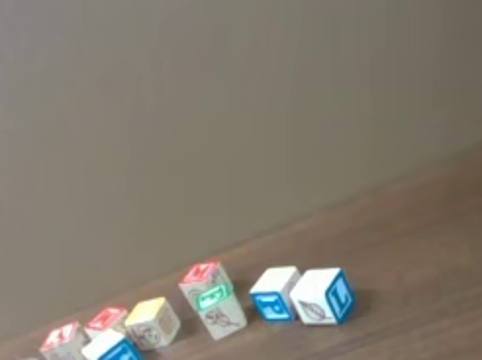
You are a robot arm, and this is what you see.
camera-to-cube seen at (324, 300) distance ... 44.2 centimeters
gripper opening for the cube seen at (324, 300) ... 4.3 centimeters
